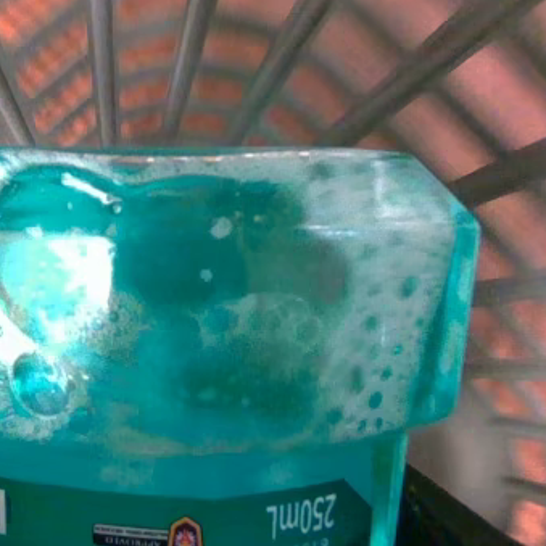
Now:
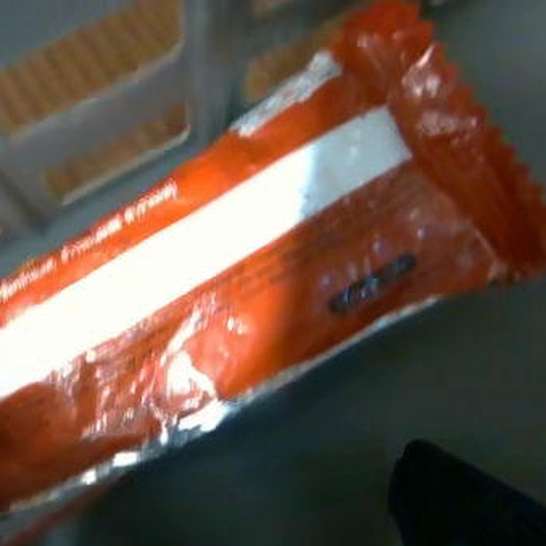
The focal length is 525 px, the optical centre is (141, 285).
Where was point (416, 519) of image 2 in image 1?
on the gripper
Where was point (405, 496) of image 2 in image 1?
on the gripper
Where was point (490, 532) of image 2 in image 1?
on the gripper
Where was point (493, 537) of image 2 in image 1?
on the gripper
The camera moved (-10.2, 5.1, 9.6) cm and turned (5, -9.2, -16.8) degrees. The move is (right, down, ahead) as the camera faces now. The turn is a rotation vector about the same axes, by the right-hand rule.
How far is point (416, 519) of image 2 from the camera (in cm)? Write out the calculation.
Same point in image 1: it moves with the camera, so can't triangulate
Depth ~ 8.8 cm
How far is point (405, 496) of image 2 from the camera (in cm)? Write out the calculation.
Same point in image 1: it moves with the camera, so can't triangulate
Depth ~ 9.2 cm
